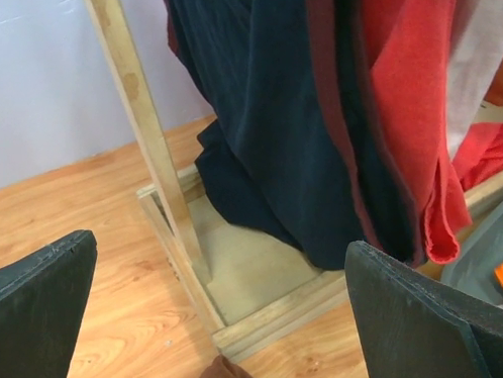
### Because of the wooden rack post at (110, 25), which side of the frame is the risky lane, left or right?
left

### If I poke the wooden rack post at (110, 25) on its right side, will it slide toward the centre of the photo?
no

